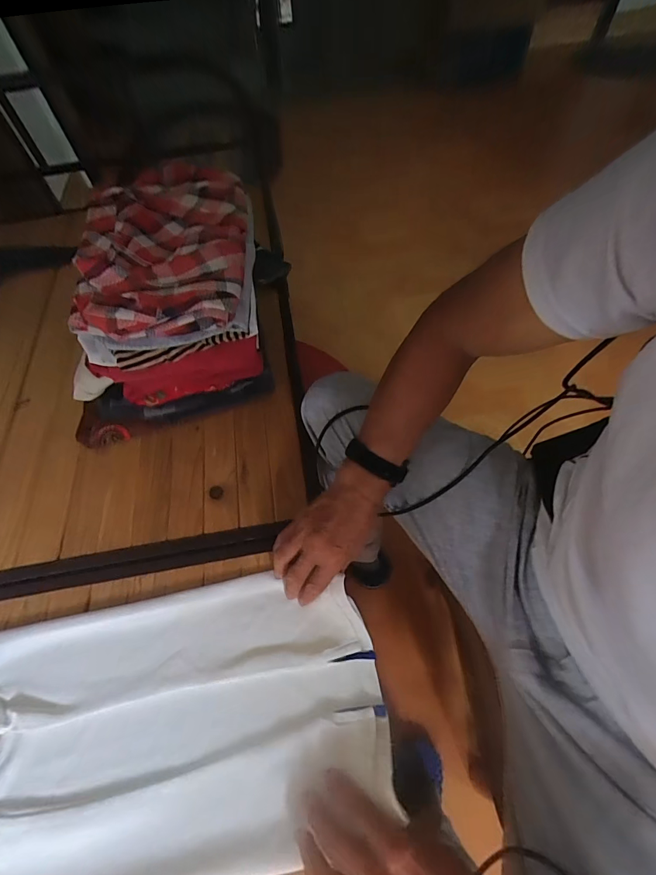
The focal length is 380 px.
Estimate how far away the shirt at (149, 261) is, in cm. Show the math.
Endpoints: (76, 251), (247, 251)
Real size ≈ 22.9 cm
Apparent size = 247 − 76 = 171 px
Depth = focal length × real size ÷ apparent size = 380 × 22.9 ÷ 171 = 50.9 cm
